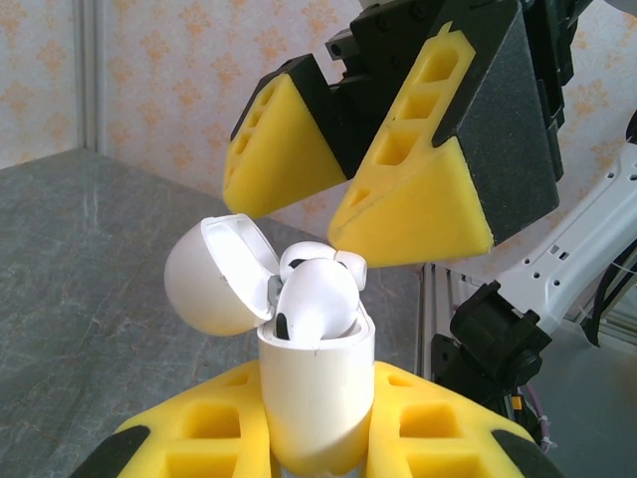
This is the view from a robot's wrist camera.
<question>Give me the range from the camera to the surface at (320, 83). Tell me briefly.</question>
<answer>That's 17.4 centimetres.</answer>
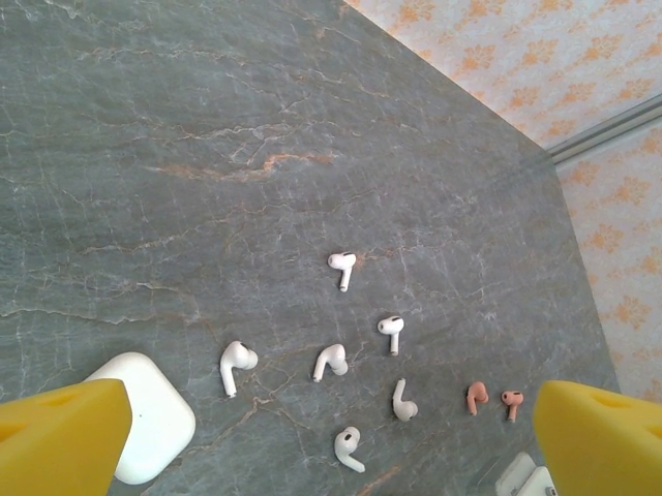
<question>Give me the range from the camera to the surface at (589, 96). Tell me briefly.</question>
<answer>That's 70.9 centimetres.</answer>
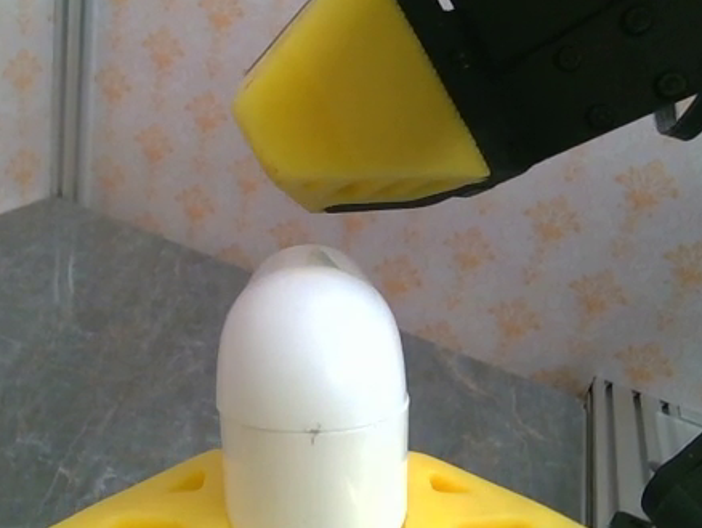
<question>Give me the range from the camera to the surface at (633, 260). Tell me briefly.</question>
<answer>That's 66.9 centimetres.</answer>
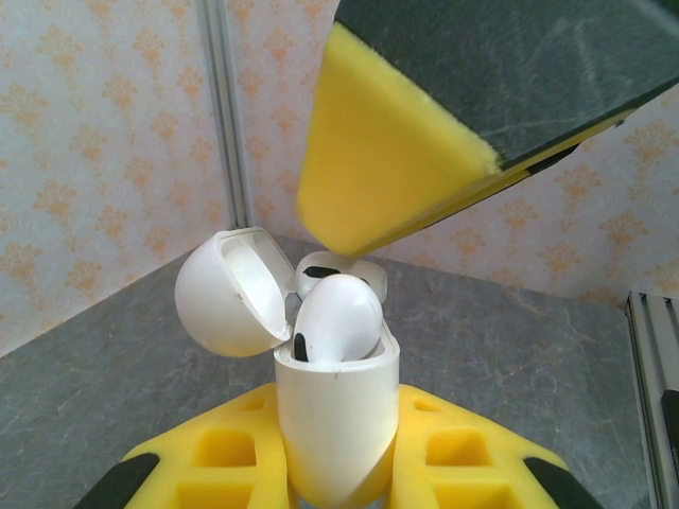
<question>Give me the range from the camera to the surface at (104, 22). Tell me briefly.</question>
<answer>That's 59.2 centimetres.</answer>
